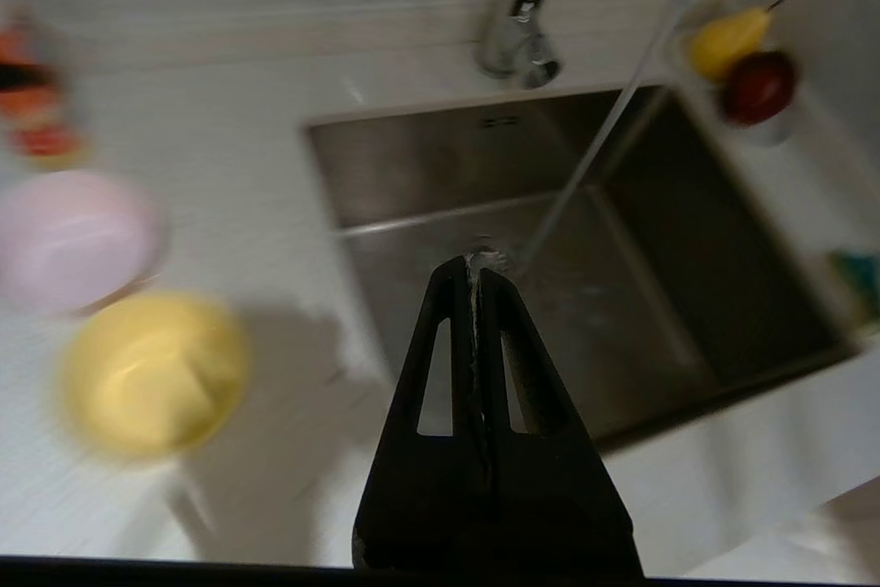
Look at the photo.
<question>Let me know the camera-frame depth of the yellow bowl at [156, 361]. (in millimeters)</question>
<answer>433 millimeters.</answer>
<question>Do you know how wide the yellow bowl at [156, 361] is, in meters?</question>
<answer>0.135 meters.</answer>
